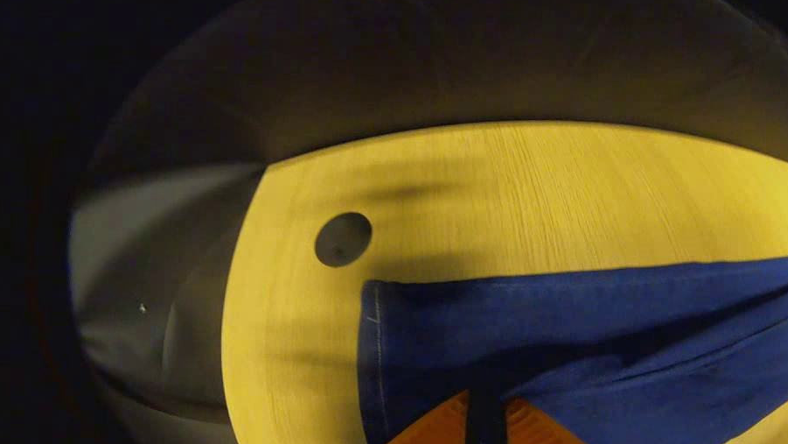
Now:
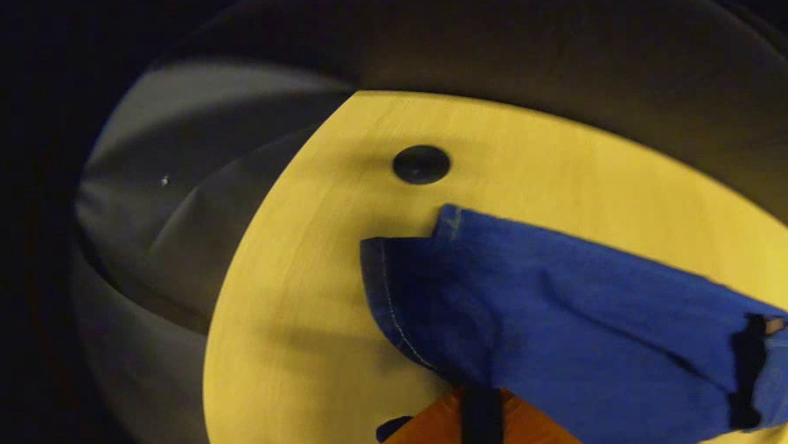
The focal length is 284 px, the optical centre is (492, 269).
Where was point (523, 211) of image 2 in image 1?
[462, 252]
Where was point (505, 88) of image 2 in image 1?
[404, 115]
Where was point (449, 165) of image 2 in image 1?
[371, 228]
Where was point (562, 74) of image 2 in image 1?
[450, 79]
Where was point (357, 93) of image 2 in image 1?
[267, 169]
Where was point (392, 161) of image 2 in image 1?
[314, 244]
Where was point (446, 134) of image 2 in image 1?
[361, 189]
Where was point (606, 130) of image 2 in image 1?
[532, 119]
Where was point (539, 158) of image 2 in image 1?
[464, 181]
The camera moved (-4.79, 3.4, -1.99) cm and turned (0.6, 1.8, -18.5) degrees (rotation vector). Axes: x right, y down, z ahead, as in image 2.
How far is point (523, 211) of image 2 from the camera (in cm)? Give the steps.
Match in image 1: (462, 252)
Lens distortion: too large to triangulate
Depth ≈ 22.4 cm
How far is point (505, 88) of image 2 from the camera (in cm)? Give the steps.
Match in image 1: (404, 115)
Lens distortion: too large to triangulate
Depth ≈ 23.8 cm
